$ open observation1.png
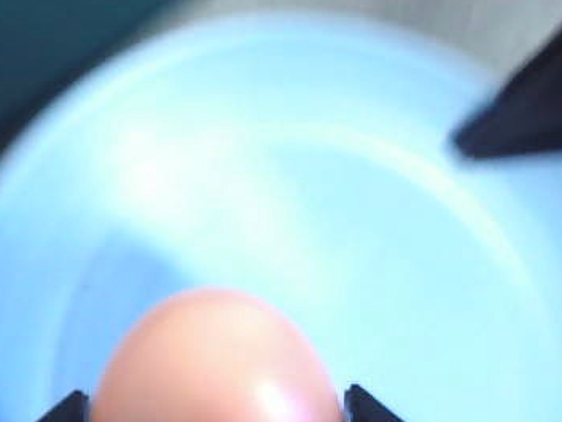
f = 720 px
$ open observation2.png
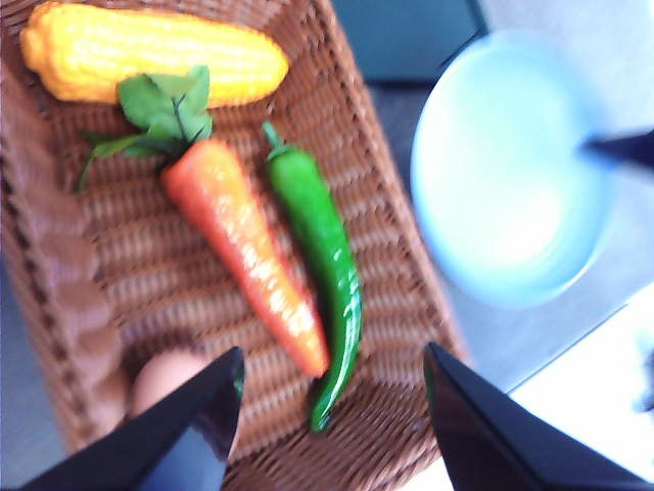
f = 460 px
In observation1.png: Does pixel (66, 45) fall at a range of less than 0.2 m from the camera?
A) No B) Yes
A) No
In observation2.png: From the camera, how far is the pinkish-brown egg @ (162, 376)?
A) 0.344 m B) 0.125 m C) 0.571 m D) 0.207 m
D) 0.207 m
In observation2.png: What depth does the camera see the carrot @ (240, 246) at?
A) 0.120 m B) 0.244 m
B) 0.244 m
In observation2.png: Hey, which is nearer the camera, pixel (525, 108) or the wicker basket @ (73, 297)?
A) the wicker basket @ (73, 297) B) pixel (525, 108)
A) the wicker basket @ (73, 297)
